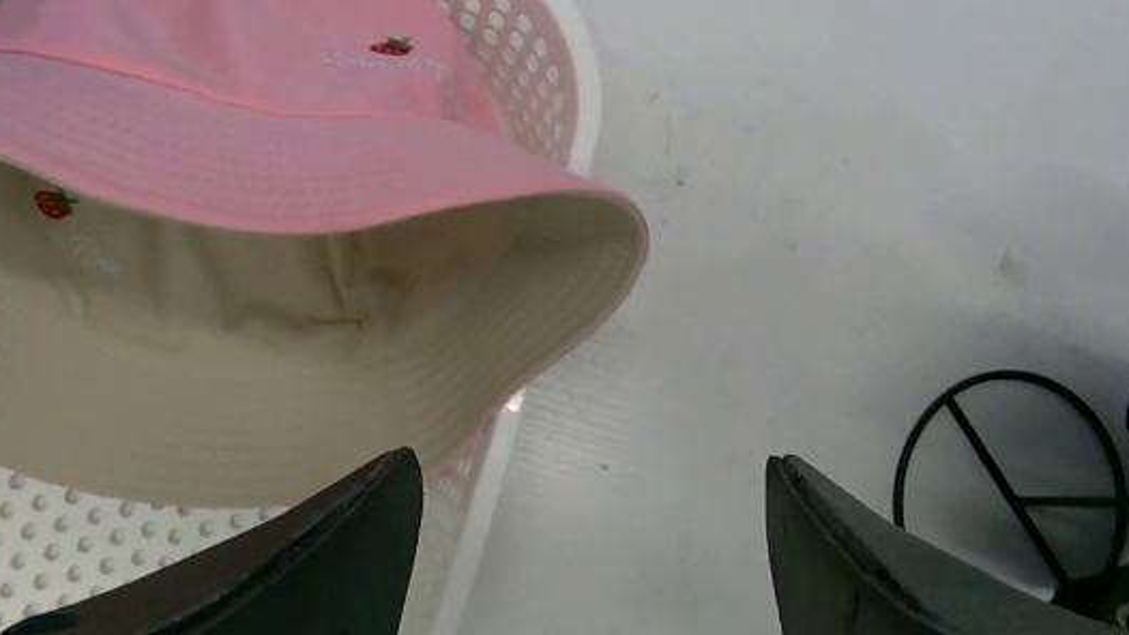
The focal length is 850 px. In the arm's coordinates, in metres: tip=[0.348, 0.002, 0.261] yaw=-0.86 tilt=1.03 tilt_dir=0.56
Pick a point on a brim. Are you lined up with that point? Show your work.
Brim: pixel (226, 423)
Where the gripper would land if lowered straight down: (507, 470)
Error right in the image ≈ -0.111 m
Error up in the image ≈ 0.019 m
Image right, in the arm's axes = (cos(yaw), sin(yaw)) = (cos(-0.86), sin(-0.86)) = (0.652, -0.758)
Image up, in the arm's axes = (-sin(yaw), cos(yaw)) = (0.758, 0.652)
Move = error right * image right + error up * image up = -0.111 * (0.652, -0.758) + 0.019 * (0.758, 0.652) = (-0.058, 0.097) m
Goal = tip + move = (0.348, 0.002) + (-0.058, 0.097) = (0.290, 0.099) m
Length of the move = sqrt((-0.058)^2 + 0.097^2) = 0.113 m
Lined up (within 0.02 m)? 0.113 >= 0.02, so no
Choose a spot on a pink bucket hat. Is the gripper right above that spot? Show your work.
Pink bucket hat: pixel (254, 252)
Where the gripper would land if lowered straight down: (507, 470)
Error right in the image ≈ -0.103 m
Error up in the image ≈ 0.091 m
Image right, in the arm's axes = (cos(yaw), sin(yaw)) = (cos(-0.86), sin(-0.86)) = (0.652, -0.758)
Image up, in the arm's axes = (-sin(yaw), cos(yaw)) = (0.758, 0.652)
Move = error right * image right + error up * image up = -0.103 * (0.652, -0.758) + 0.091 * (0.758, 0.652) = (0.002, 0.137) m
Goal = tip + move = (0.348, 0.002) + (0.002, 0.137) = (0.350, 0.139) m
Length of the move = sqrt(0.002^2 + 0.137^2) = 0.137 m
Lined up (within 0.02 m)? 0.137 >= 0.02, so no
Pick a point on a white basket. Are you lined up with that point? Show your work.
White basket: pixel (31, 548)
Where the gripper would land if lowered straight down: (507, 470)
Error right in the image ≈ -0.184 m
Error up in the image ≈ -0.033 m
Image right, in the arm's axes = (cos(yaw), sin(yaw)) = (cos(-0.86), sin(-0.86)) = (0.652, -0.758)
Image up, in the arm's axes = (-sin(yaw), cos(yaw)) = (0.758, 0.652)
Move = error right * image right + error up * image up = -0.184 * (0.652, -0.758) + (-0.033) * (0.758, 0.652) = (-0.145, 0.118) m
Goal = tip + move = (0.348, 0.002) + (-0.145, 0.118) = (0.203, 0.120) m
Length of the move = sqrt((-0.145)^2 + 0.118^2) = 0.187 m
Lined up (within 0.02 m)? 0.187 >= 0.02, so no
